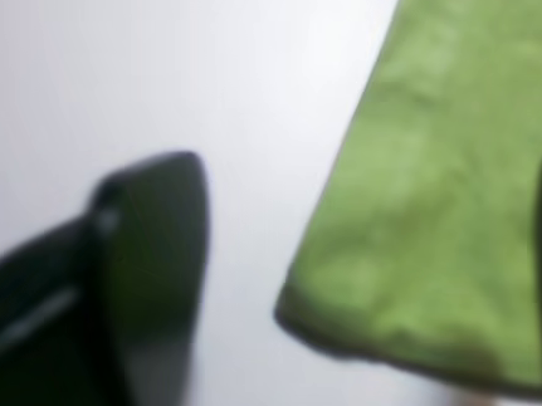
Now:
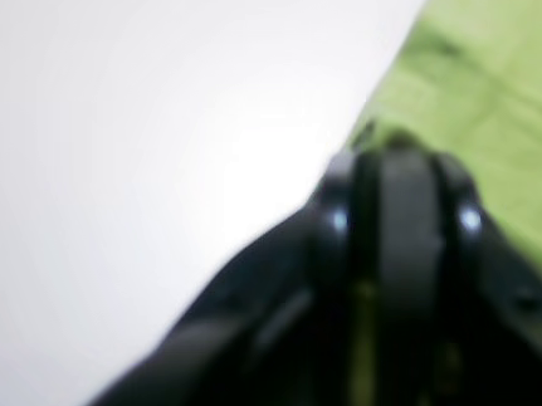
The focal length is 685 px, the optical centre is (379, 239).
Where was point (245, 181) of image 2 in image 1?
out of view
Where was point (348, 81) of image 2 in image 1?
out of view
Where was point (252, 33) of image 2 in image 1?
out of view
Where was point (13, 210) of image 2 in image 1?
out of view
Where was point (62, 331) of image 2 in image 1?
out of view
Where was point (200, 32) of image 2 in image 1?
out of view
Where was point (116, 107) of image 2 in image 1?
out of view
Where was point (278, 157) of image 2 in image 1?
out of view
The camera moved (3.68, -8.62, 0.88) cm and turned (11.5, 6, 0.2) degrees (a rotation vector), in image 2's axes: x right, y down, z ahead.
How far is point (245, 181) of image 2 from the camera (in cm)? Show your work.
In image 1: out of view, so can't triangulate
Depth: about 20.9 cm
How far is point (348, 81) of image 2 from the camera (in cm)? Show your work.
In image 1: out of view, so can't triangulate
Depth: about 23.2 cm
